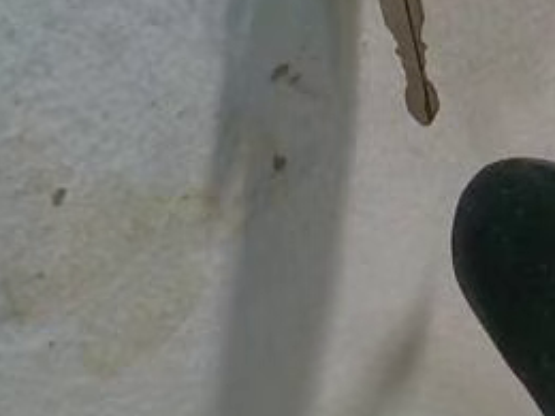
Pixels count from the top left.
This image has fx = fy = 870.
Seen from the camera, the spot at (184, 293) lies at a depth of 23.0 centimetres.
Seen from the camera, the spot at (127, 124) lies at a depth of 19.7 centimetres.
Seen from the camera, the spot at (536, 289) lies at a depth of 9.5 centimetres.
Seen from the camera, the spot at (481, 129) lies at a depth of 29.2 centimetres.
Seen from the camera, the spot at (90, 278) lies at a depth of 20.7 centimetres.
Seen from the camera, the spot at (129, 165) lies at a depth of 20.2 centimetres.
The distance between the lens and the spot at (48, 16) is 17.2 centimetres.
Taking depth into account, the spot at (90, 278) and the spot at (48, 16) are 6.7 centimetres apart.
